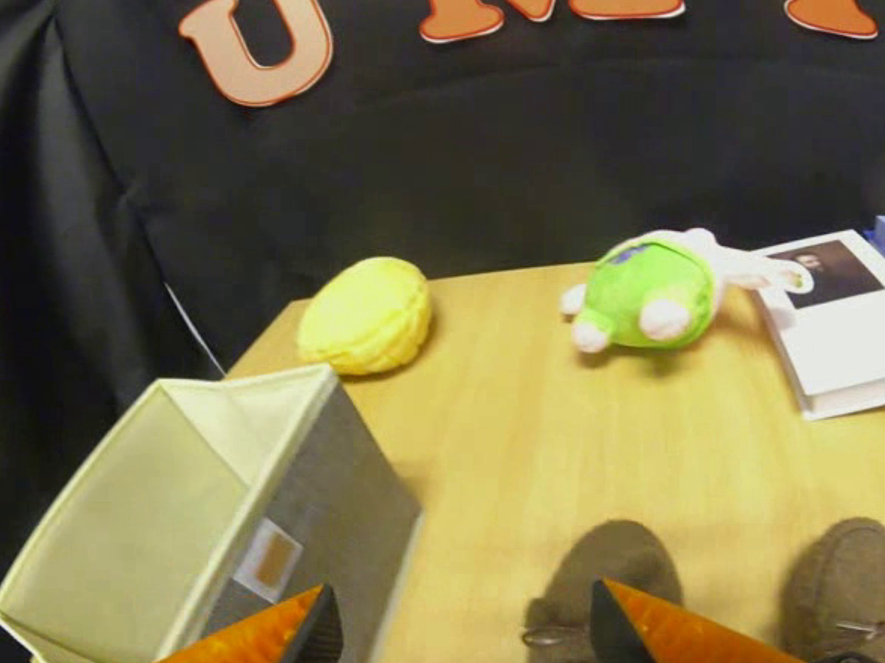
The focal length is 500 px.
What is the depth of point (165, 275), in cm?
92.1
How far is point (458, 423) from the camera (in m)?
0.47
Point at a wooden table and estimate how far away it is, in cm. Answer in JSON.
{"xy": [662, 458], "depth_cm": 36.6}
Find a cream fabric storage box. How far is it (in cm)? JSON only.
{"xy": [194, 506], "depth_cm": 36.9}
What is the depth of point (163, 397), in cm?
34.9
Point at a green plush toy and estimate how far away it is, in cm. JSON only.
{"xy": [654, 295], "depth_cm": 38.2}
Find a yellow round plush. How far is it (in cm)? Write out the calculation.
Position in the image: (366, 313)
Edge pixels: (299, 317), (432, 317)
Size in the image = 432 − 299 = 133 px
Real size ≈ 15.0 cm
Depth = focal length × real size / size in the image = 500 × 15.0 / 133 = 56.4 cm
